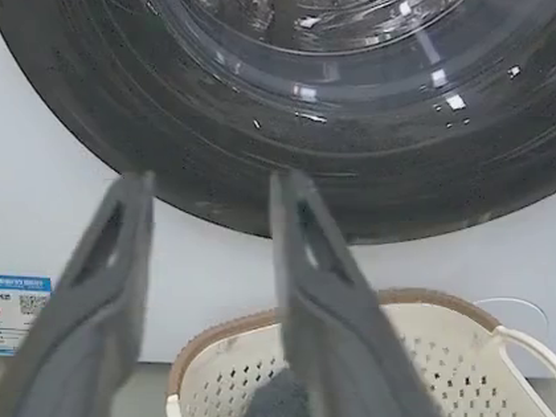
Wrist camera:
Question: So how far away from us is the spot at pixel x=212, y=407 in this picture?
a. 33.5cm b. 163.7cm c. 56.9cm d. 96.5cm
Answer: c.

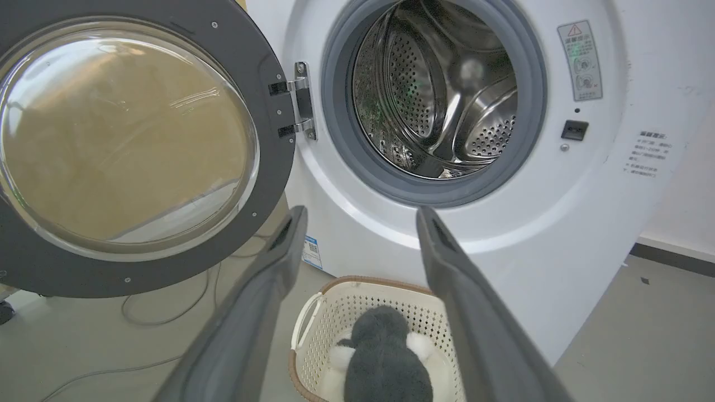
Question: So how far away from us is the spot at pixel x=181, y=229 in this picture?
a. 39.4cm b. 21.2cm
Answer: a.

